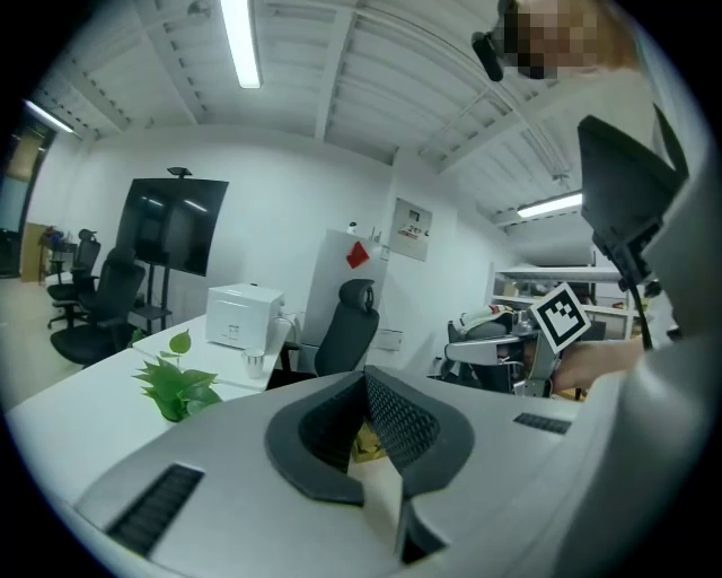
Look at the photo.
Seen from the camera, the cup at column 257, row 360 lies at a depth of 1.6 ft.
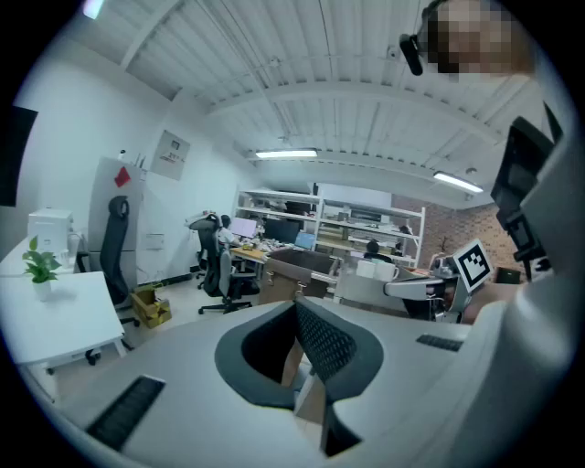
Seen from the camera, pixel column 416, row 187 lies at a depth of 8.2 ft.
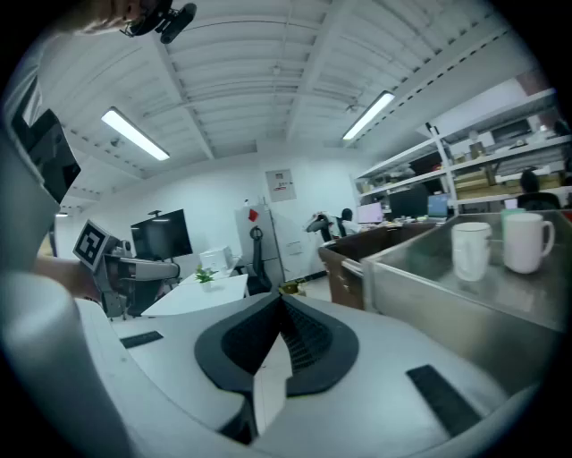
Seen from the camera, pixel column 304, row 156 lies at a depth of 7.7 ft.
